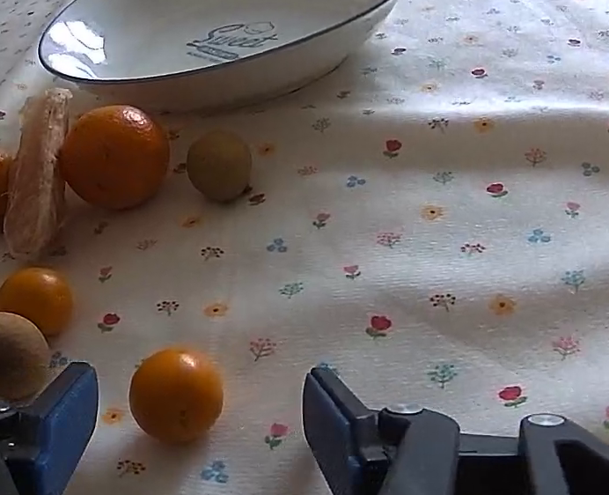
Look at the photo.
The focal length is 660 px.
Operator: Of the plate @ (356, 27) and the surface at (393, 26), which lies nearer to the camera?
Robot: The plate @ (356, 27).
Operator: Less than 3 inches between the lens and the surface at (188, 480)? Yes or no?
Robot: No.
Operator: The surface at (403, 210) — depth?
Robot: Approximately 228 millimeters.
